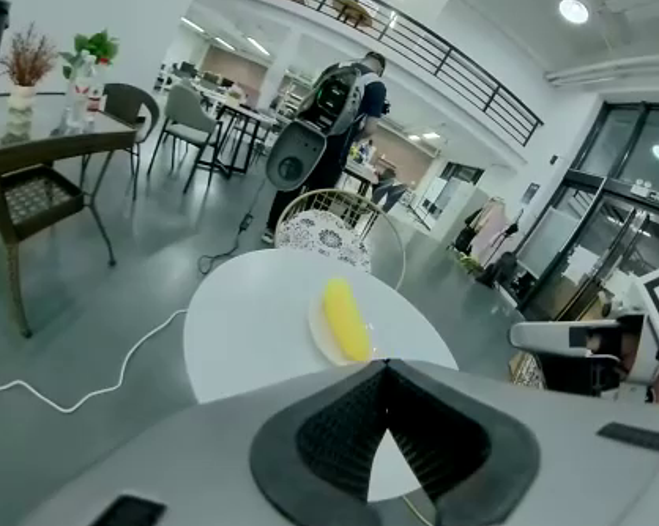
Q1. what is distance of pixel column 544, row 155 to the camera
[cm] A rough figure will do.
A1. 338 cm.

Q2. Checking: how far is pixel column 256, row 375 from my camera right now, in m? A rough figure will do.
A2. 0.28 m.

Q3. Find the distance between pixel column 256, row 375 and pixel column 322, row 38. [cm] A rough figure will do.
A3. 509 cm.

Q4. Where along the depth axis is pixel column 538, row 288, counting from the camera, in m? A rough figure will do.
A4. 3.10 m.

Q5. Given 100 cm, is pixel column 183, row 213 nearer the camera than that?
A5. No.

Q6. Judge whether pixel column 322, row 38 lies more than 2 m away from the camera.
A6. Yes.

